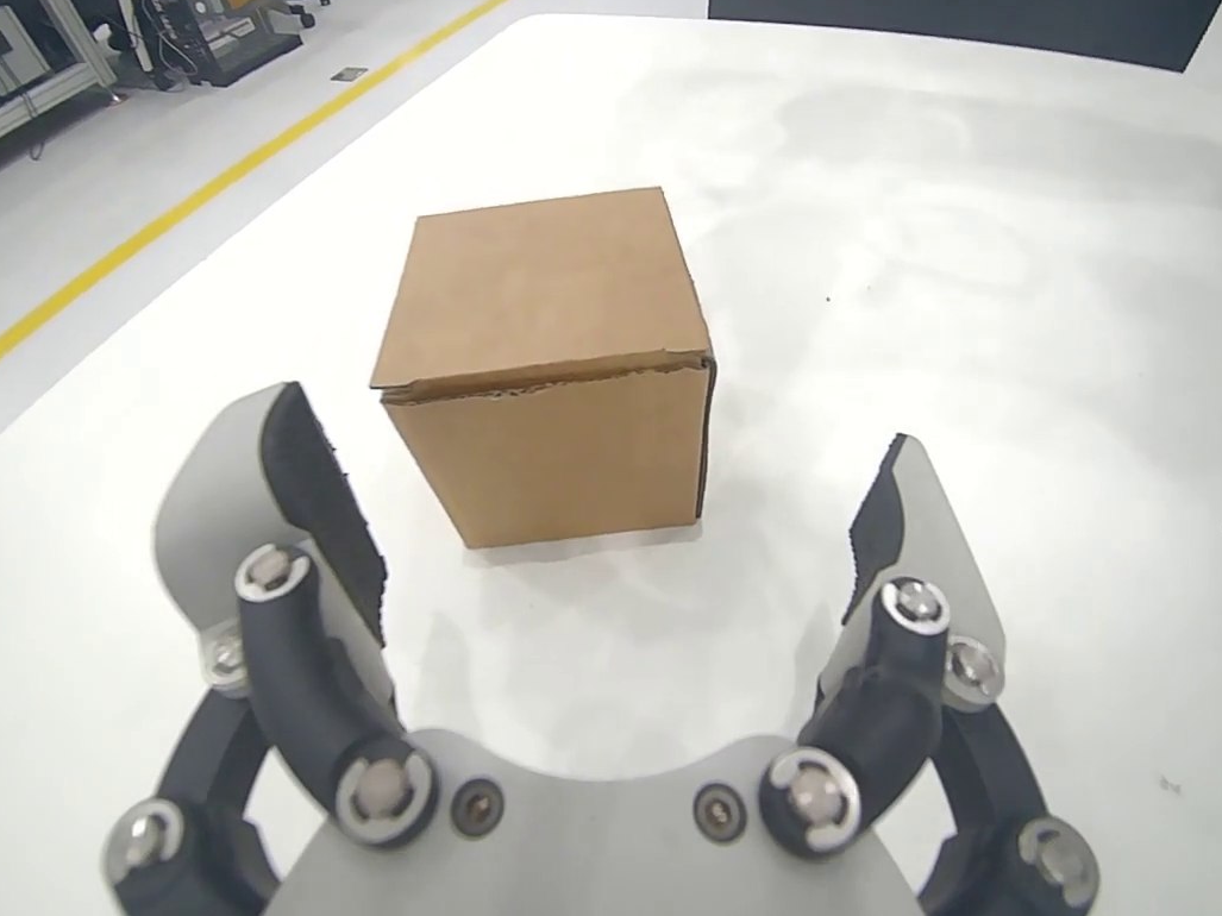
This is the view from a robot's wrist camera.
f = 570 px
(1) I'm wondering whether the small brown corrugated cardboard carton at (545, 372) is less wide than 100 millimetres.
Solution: yes
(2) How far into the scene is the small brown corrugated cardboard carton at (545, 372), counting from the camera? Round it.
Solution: About 14 centimetres from the camera.
